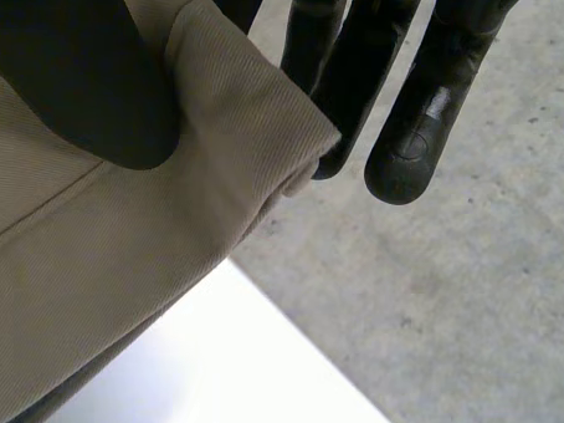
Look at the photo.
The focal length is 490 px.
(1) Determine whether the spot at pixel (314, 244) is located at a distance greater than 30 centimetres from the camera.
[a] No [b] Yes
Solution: [b] Yes
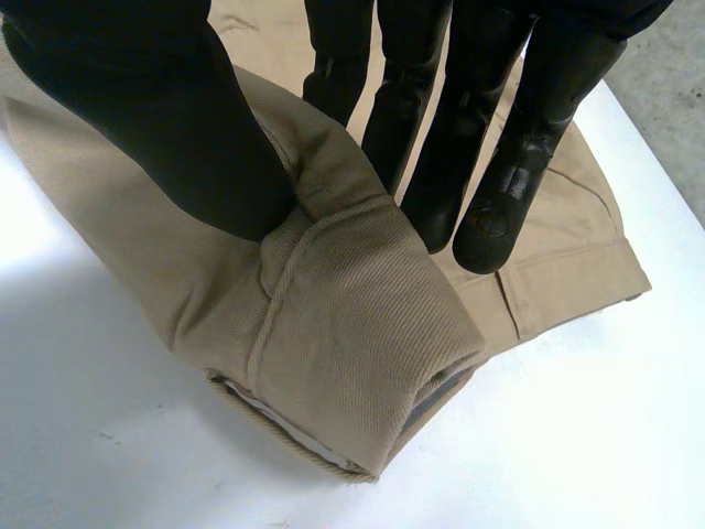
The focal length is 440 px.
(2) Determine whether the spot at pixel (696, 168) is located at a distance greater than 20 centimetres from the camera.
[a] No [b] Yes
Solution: [b] Yes
